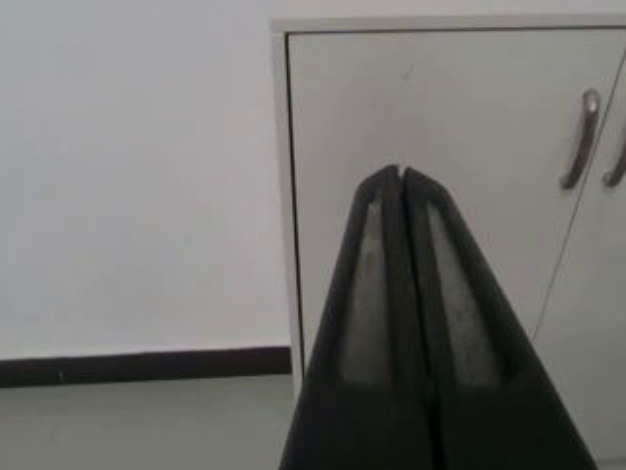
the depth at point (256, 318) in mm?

~1141 millimetres

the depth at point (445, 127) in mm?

~526 millimetres

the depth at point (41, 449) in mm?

~1138 millimetres

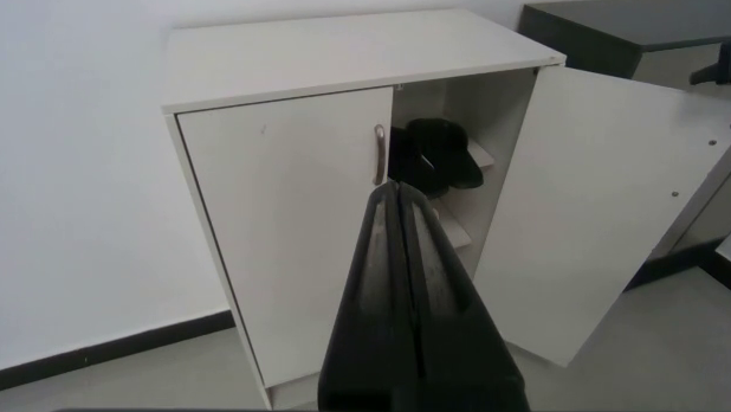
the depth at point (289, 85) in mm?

~459 millimetres

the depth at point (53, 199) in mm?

~755 millimetres

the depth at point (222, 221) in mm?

~535 millimetres

